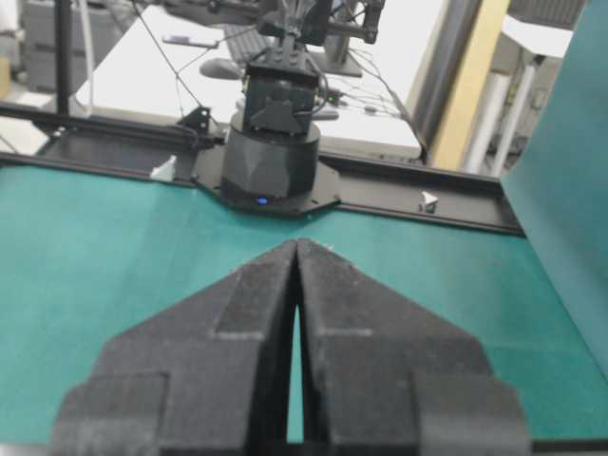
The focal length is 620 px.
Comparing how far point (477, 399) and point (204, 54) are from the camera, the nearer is point (477, 399).
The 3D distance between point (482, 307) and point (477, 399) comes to 24.9 inches.
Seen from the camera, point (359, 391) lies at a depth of 3.1 inches.
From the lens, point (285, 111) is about 29.0 inches away.
